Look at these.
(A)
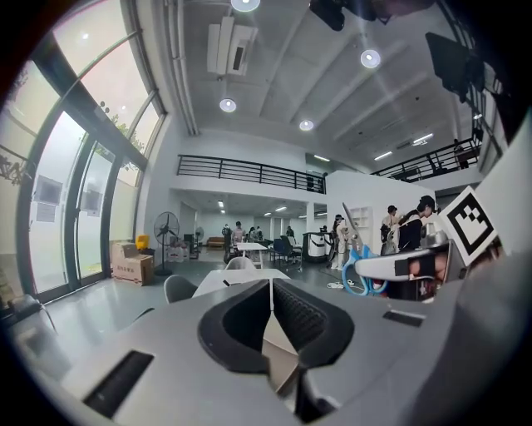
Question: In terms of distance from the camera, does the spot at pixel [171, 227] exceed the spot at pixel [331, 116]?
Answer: No.

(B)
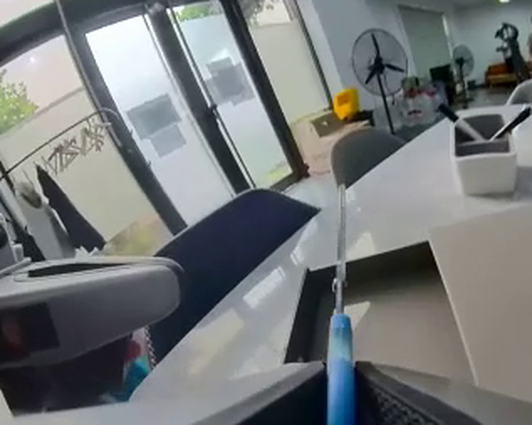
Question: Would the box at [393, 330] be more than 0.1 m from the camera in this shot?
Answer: Yes.

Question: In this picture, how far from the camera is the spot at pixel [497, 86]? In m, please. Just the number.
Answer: 4.0

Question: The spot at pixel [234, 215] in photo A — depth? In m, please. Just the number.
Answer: 6.8

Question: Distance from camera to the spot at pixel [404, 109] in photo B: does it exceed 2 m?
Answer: Yes.

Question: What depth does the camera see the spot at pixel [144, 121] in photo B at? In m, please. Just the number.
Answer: 2.2

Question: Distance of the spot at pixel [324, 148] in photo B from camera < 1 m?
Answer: No.

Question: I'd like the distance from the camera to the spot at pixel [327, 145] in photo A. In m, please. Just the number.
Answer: 5.3

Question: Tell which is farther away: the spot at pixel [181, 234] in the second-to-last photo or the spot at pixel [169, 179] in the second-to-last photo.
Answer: spot at pixel [181, 234] in the second-to-last photo

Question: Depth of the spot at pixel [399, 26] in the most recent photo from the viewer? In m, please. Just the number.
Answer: 3.5

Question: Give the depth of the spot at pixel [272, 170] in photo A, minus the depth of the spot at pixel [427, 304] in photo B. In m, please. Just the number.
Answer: 4.3

